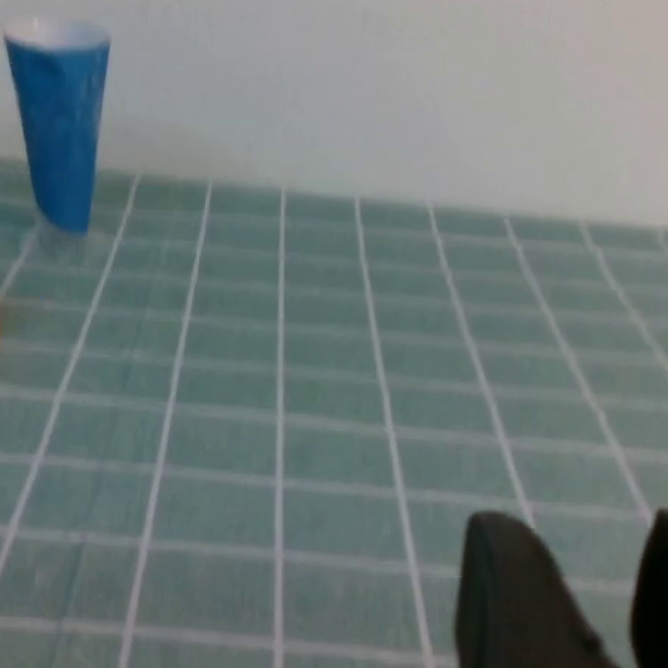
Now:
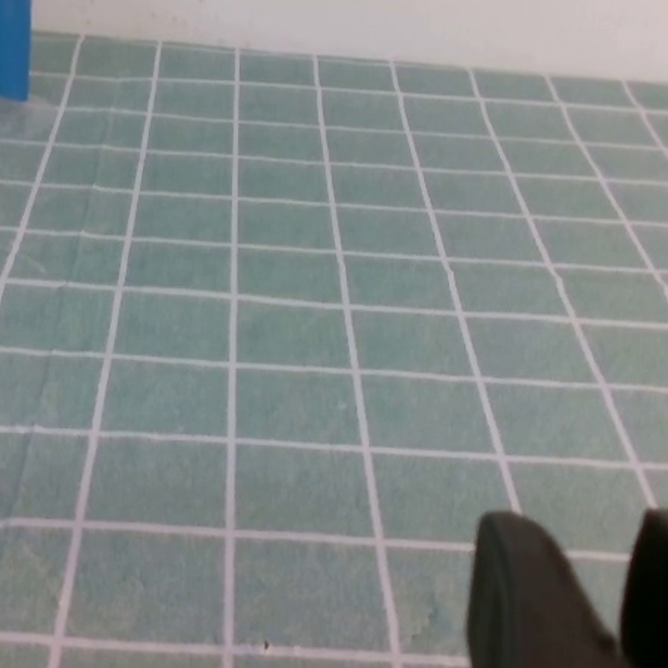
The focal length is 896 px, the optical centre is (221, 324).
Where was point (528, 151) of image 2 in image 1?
[564, 290]
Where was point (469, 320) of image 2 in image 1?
[512, 447]
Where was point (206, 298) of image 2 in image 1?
[253, 419]
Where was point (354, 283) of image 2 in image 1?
[398, 410]
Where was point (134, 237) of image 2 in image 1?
[184, 360]
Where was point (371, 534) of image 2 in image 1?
[419, 650]
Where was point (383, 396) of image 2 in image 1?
[428, 517]
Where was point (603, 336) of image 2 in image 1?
[646, 466]
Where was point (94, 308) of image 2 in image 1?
[146, 424]
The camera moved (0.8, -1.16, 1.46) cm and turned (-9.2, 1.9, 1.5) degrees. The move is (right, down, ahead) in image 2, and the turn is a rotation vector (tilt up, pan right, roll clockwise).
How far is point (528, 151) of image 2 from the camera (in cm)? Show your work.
Match in image 1: (564, 290)
Lens distortion: small
Corrected for the turn = (564, 290) rotated by (9.2, -1.9, -1.5) degrees = (534, 136)
Parallax in y = 136 - 151 = -15 px
Pixels from centre = 136 - 324 = -188 px
Depth = (focal length * move down - pixels from centre * move ahead) / parallax = (896 * (-1.16) - (-188) * 1.46) / (-15) = (-1039.36 - (-274.48)) / (-15) = -764.88 / (-15) = 51.0 cm
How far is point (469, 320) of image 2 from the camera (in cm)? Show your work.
Match in image 1: (512, 447)
Lens distortion: small
Corrected for the turn = (512, 447) rotated by (9.2, -1.9, -1.5) degrees = (478, 295)
Parallax in y = 295 - 320 = -25 px
Pixels from centre = 295 - 324 = -29 px
Depth = (focal length * move down - pixels from centre * move ahead) / parallax = (896 * (-1.16) - (-29) * 1.46) / (-25) = (-1039.36 - (-42.34)) / (-25) = -997.02 / (-25) = 39.9 cm
